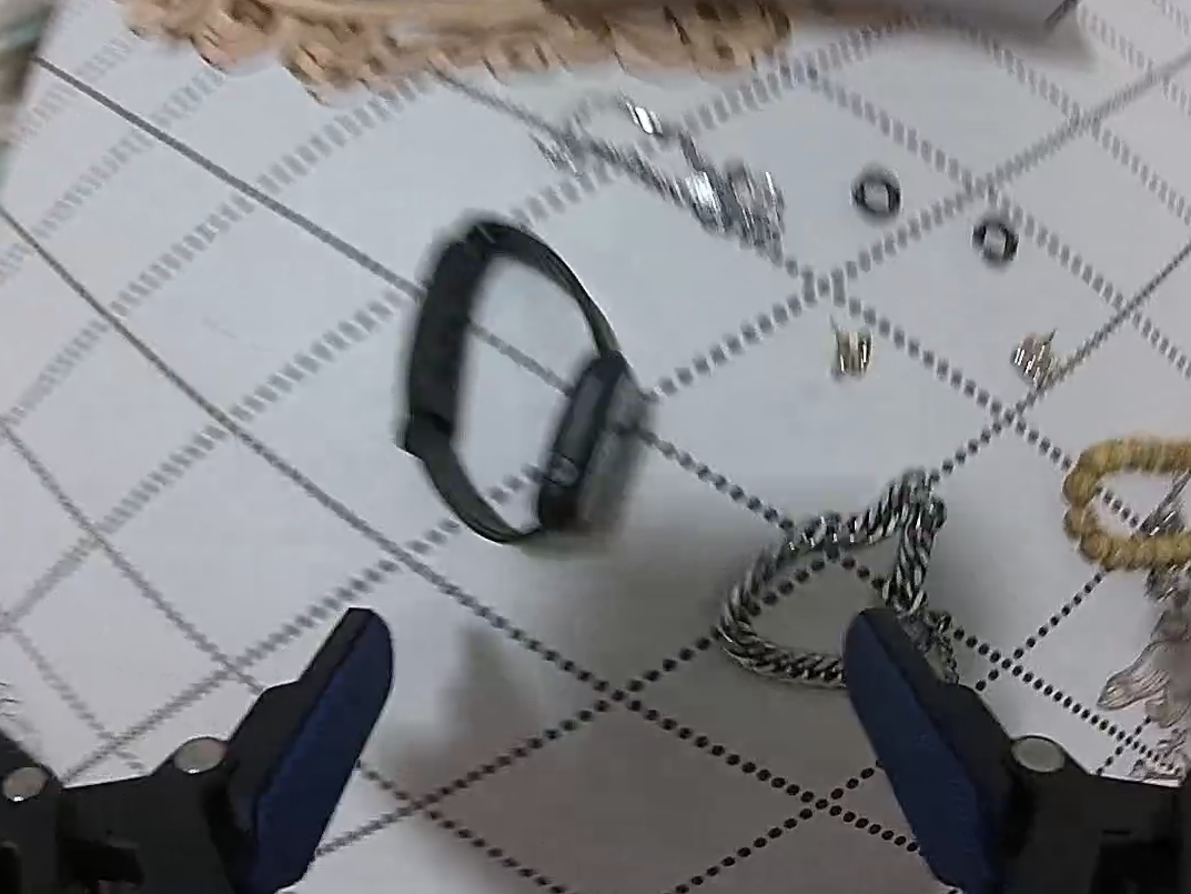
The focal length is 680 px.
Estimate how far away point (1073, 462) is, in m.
0.163
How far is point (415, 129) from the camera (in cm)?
17.4
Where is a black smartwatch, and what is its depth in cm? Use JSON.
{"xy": [594, 443], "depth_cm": 13.3}
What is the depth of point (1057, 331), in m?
0.167
